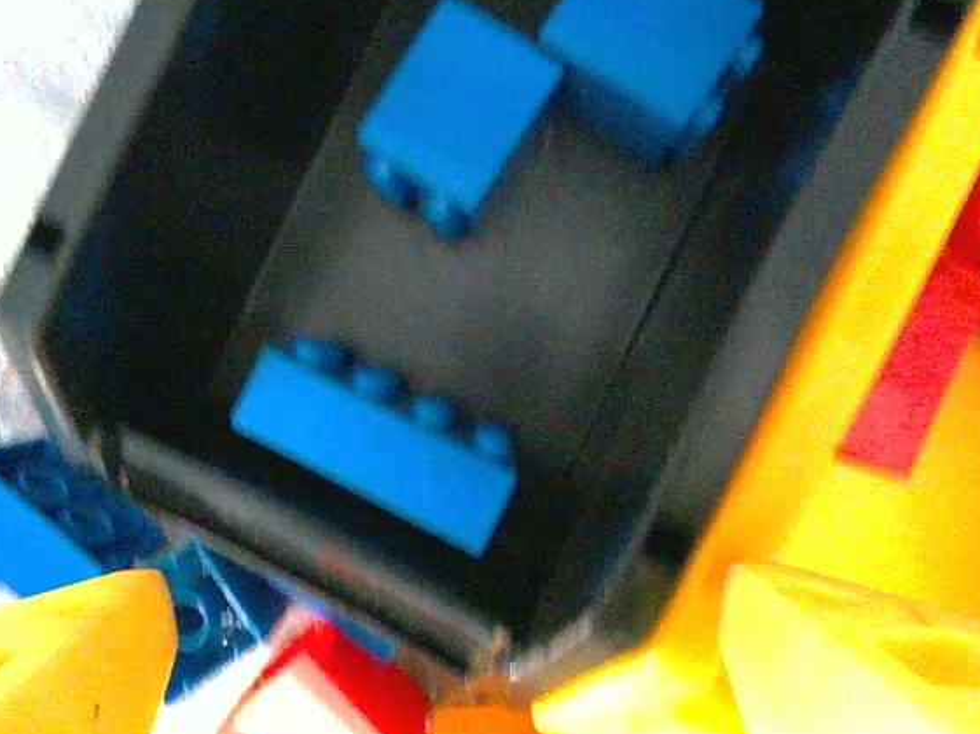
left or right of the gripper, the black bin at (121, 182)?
Left
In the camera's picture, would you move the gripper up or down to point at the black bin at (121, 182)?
Up
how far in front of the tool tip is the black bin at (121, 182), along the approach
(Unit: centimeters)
Approximately 4.8 centimetres
